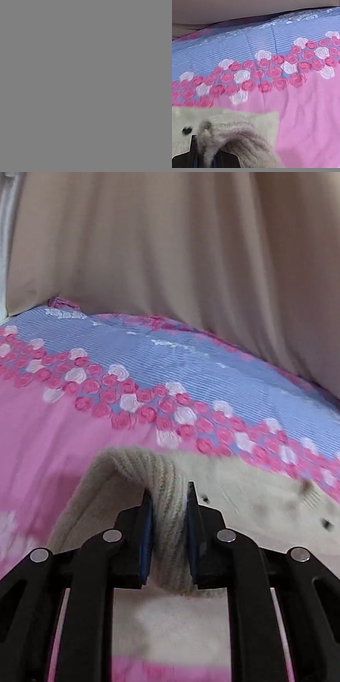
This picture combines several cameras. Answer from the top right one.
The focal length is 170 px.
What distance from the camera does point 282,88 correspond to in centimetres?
34.5

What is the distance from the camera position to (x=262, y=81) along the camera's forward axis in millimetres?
366

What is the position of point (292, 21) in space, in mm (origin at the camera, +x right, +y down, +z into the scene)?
(114, -180, 485)

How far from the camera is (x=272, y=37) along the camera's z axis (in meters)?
0.448

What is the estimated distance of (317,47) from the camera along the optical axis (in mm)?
399

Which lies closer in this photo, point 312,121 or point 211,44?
point 312,121

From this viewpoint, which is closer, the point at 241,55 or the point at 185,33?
the point at 241,55

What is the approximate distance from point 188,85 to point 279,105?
22.1 centimetres

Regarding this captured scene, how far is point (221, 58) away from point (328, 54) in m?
0.267

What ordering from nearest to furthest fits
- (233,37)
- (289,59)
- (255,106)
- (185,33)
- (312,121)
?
1. (312,121)
2. (255,106)
3. (289,59)
4. (233,37)
5. (185,33)

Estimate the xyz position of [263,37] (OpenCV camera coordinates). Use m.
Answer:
(0.023, -0.122, 0.453)

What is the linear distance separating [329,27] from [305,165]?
1.178 feet

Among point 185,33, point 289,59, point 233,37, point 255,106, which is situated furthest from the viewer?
point 185,33

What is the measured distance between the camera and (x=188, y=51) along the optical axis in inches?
19.37

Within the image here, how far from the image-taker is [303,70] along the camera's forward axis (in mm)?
365

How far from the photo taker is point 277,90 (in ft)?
1.128

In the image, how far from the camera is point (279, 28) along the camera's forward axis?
1.538 feet

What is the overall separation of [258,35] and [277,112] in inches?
9.38

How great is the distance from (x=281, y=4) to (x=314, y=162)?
0.420 m

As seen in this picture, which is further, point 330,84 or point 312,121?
point 330,84

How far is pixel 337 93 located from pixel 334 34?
0.181 metres

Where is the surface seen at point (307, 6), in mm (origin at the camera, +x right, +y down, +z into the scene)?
(171, -235, 487)

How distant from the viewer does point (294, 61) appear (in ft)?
1.265
